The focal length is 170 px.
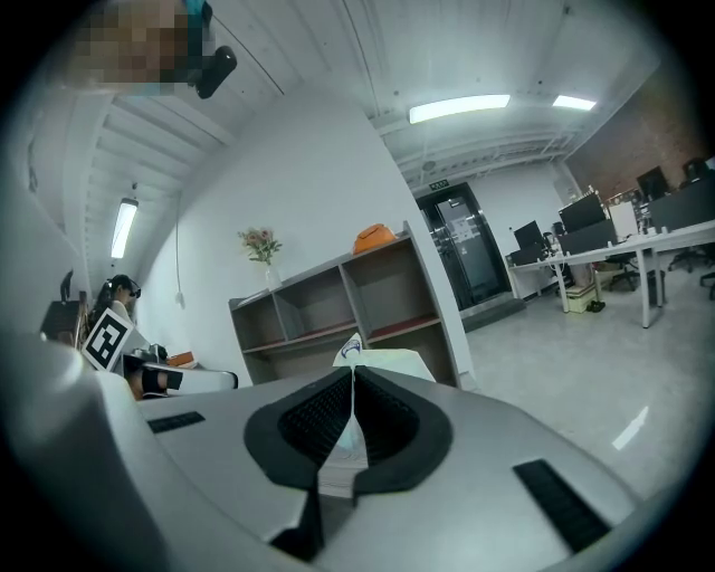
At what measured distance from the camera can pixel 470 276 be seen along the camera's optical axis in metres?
2.991

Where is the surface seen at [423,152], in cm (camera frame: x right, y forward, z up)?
(95.2, 196.8, 188.1)

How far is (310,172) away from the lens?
0.758 meters

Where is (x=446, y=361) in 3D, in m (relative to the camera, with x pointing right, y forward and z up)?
(0.351, 0.588, -0.307)

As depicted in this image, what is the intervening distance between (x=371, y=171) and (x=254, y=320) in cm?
95.3

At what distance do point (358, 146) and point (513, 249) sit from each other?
3647mm

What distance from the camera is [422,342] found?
619 millimetres

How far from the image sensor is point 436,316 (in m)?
0.523

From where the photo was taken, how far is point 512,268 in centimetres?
263.7

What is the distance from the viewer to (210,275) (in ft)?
3.129

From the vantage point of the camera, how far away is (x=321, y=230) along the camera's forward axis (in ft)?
2.404

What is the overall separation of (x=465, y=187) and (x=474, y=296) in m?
2.326

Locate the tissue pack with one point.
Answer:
(380, 356)

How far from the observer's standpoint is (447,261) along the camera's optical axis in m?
3.126

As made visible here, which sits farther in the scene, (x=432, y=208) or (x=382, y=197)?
(x=432, y=208)

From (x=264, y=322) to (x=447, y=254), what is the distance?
3.346m

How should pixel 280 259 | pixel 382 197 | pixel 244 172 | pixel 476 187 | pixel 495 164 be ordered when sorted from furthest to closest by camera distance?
pixel 476 187, pixel 495 164, pixel 244 172, pixel 280 259, pixel 382 197
